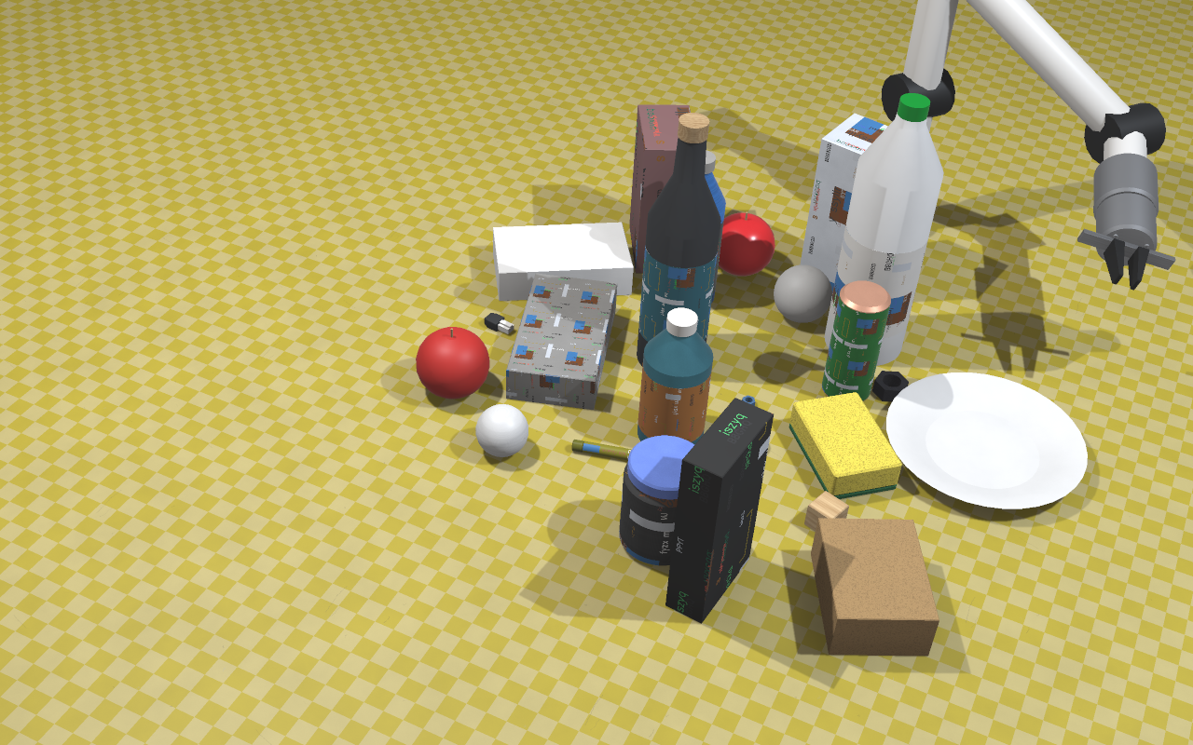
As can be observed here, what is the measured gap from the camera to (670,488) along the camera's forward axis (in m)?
1.244

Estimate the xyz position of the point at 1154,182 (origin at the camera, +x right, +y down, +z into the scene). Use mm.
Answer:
(593, -203, 1471)

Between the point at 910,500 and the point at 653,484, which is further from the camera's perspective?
the point at 910,500

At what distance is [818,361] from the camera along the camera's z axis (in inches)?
61.11

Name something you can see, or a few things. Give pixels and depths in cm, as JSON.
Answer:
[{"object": "nut", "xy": [889, 385], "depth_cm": 152.4}, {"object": "bottle", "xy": [680, 239], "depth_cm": 140.0}]

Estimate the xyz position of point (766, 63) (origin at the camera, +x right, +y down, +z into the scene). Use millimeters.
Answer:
(255, -464, 2078)

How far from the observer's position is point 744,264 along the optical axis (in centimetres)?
163.0

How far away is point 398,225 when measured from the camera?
171.8cm

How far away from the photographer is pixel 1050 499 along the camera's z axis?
1.373 meters

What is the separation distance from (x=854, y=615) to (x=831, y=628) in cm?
2.9

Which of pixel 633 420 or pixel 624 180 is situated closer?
pixel 633 420

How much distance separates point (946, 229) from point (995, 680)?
2.325 ft

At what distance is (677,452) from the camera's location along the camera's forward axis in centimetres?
128.0

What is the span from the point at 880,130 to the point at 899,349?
0.247m

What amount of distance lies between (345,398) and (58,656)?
0.402 m

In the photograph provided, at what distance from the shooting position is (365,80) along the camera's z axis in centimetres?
198.9

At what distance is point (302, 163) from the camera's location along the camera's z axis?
1817 millimetres

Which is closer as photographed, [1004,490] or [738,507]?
[738,507]
